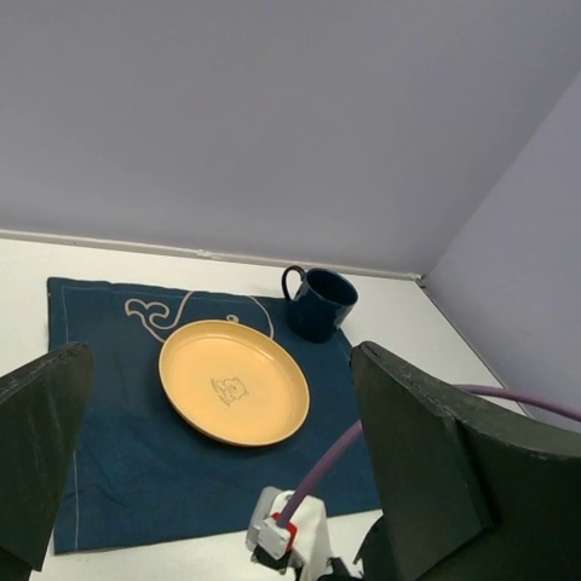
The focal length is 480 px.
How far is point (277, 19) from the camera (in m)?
0.627
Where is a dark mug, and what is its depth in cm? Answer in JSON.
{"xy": [323, 301], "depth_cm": 70.7}
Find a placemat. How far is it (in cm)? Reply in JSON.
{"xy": [151, 481], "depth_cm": 47.7}
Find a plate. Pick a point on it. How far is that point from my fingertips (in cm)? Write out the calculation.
Where the fingertips would meet: at (220, 349), depth ≈ 14.9 cm
Plate: at (229, 378), depth ≈ 61.8 cm
Forward = object depth - fingertip depth = 61.8 - 14.9 = 46.9 cm
Right of the fingertips ≈ -0.7 cm
Down from the fingertips ≈ 8.9 cm
Total distance = √(forward² + right² + down²) = √(46.9² + (-0.7)² + 8.9²) = 47.7 cm
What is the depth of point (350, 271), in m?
0.979
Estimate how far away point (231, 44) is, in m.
0.632
